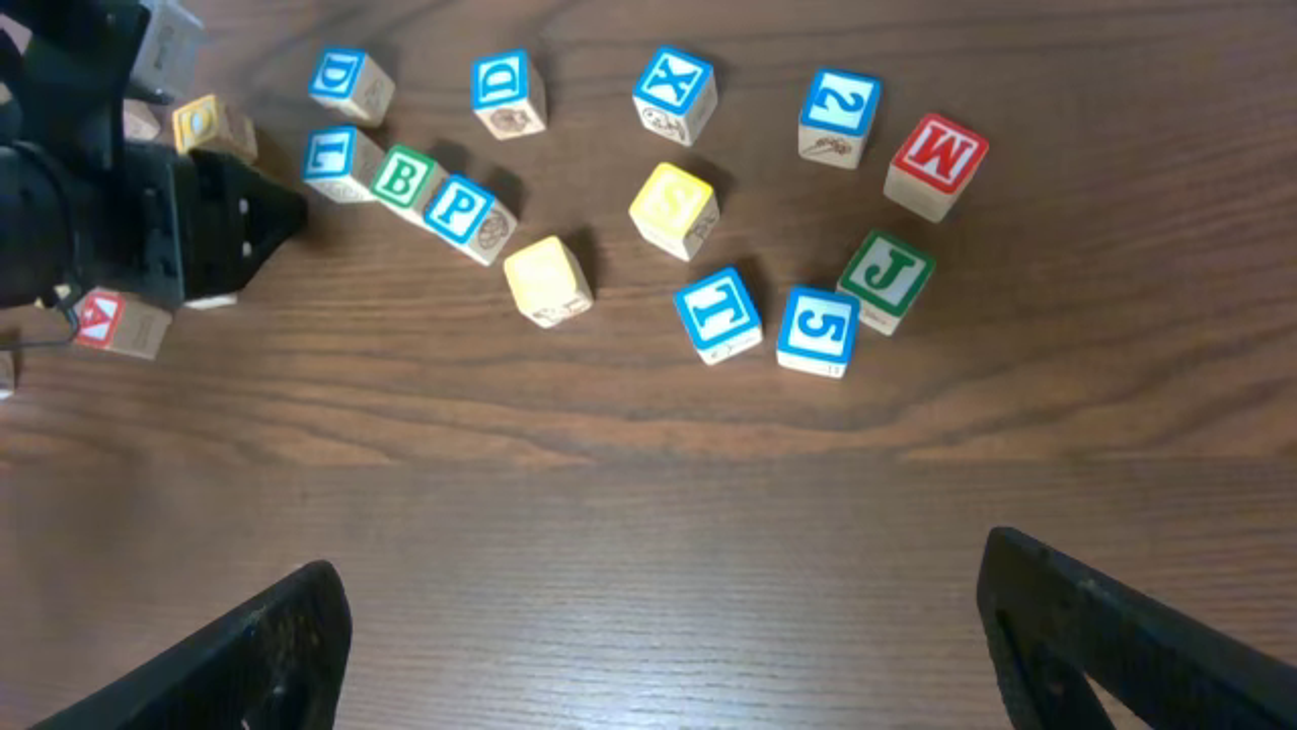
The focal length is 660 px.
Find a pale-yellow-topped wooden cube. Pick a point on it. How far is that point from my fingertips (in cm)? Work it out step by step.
Where the fingertips would meet: pixel (640, 603), depth ≈ 9.5 cm
Pale-yellow-topped wooden cube: pixel (542, 278), depth ≈ 31.1 cm
Forward = object depth − fingertip depth = 31.1 − 9.5 = 21.6 cm
Right of the fingertips ≈ -4.7 cm
Down from the fingertips ≈ -7.4 cm
Total distance = √(forward² + right² + down²) = √(21.6² + (-4.7)² + (-7.4)²) = 23.3 cm
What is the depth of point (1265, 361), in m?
0.27
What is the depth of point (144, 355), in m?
0.38
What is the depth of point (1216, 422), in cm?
26.5
